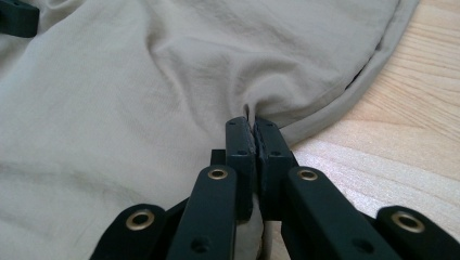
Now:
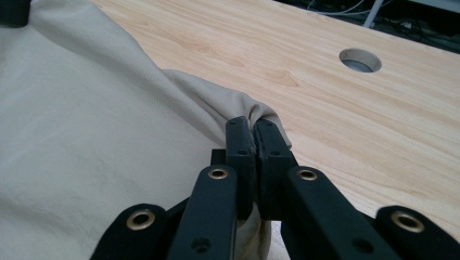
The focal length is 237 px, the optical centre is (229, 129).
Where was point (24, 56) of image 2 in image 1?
out of view
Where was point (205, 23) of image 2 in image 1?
out of view
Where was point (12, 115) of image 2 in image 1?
out of view
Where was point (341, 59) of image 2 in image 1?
out of view
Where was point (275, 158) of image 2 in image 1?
on the gripper
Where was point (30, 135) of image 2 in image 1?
out of view
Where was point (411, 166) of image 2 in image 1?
out of view
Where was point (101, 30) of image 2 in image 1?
out of view
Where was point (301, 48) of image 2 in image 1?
out of view
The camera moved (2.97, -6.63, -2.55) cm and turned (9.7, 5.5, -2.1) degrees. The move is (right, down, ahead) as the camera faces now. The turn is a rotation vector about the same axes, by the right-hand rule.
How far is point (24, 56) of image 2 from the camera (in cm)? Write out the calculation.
Match in image 1: out of view, so can't triangulate
Estimated depth ~ 17.3 cm
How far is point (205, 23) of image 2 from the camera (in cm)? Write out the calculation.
Match in image 1: out of view, so can't triangulate
Estimated depth ~ 33.8 cm
